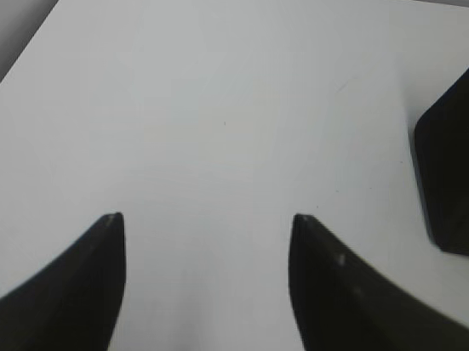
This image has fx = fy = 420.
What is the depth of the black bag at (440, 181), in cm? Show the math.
Actual size: about 13.4 cm
Endpoints: (440, 97), (440, 249)
Size in the image = 249 - 97 = 152 px
Distance from the camera = focal length * actual size / size in the image = 420 * 13.4 / 152 = 37.0 cm
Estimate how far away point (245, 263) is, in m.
0.318
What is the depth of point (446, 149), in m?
0.348
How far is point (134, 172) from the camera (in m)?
0.365
